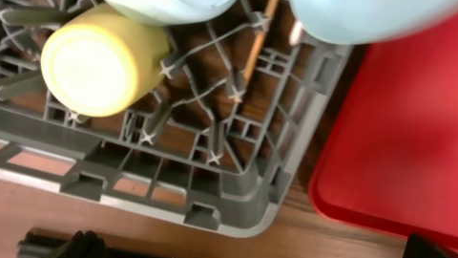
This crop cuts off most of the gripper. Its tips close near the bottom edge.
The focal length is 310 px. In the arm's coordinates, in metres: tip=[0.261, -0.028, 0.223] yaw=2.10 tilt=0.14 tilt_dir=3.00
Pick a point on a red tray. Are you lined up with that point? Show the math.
Red tray: pixel (438, 168)
Spot straight below the gripper: (236, 101)
Offset right in the image ~ 0.242 m
Offset up in the image ~ -0.094 m
Image right, in the arm's axes = (cos(yaw), sin(yaw)) = (cos(2.10), sin(2.10)) = (-0.505, 0.863)
Image up, in the arm's axes = (-sin(yaw), cos(yaw)) = (-0.863, -0.505)
Move = offset right * image right + offset up * image up = 0.242 * (-0.505, 0.863) + (-0.094) * (-0.863, -0.505) = (-0.041, 0.256) m
Target = tip + move = (0.261, -0.028) + (-0.041, 0.256) = (0.220, 0.228) m
Distance to move = sqrt((-0.041)**2 + 0.256**2) = 0.259 m
Lined up (within 0.02 m)? 0.259 >= 0.02, so no
